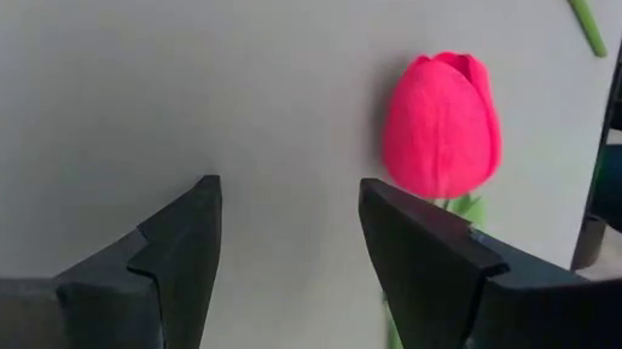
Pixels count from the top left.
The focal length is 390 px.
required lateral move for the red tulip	Right.
